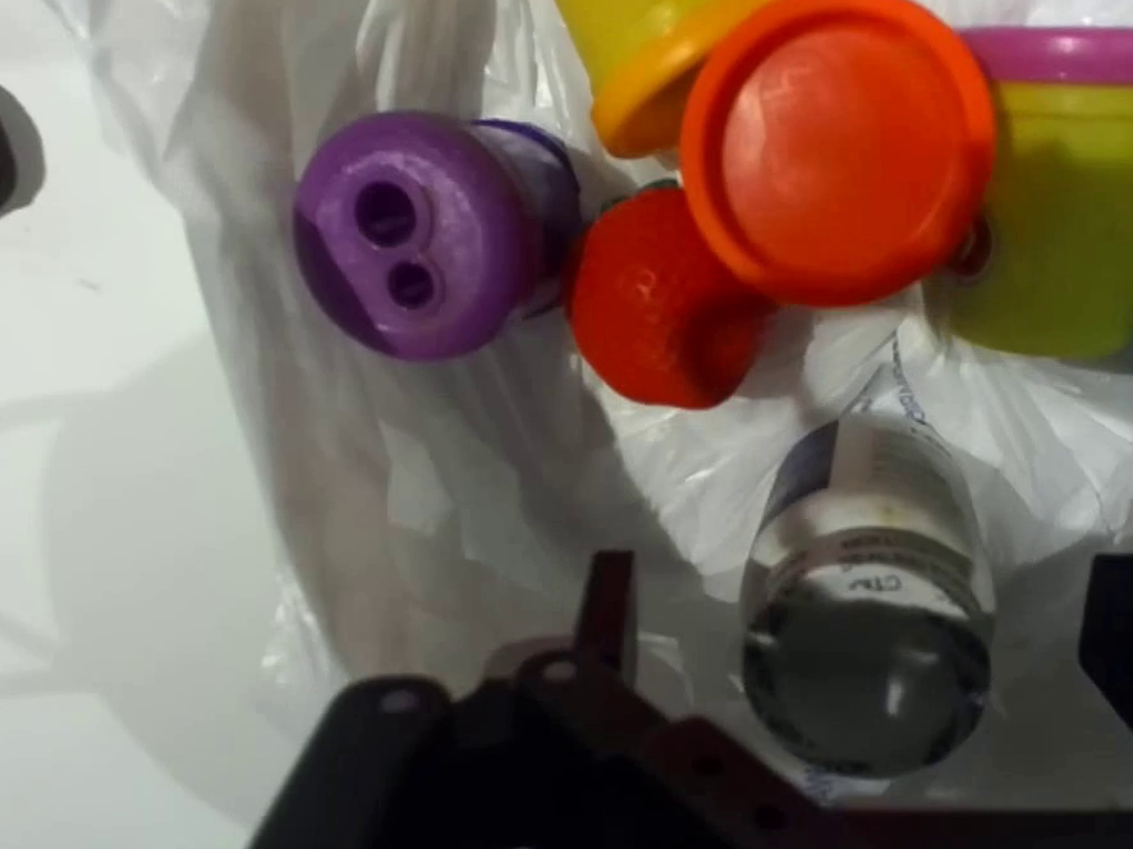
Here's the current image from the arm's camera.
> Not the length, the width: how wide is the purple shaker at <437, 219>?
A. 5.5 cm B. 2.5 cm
A.
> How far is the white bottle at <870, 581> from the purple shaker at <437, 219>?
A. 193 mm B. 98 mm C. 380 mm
B.
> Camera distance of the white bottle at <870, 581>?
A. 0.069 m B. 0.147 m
B.
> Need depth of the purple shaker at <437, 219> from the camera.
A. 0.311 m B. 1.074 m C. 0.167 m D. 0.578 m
C.
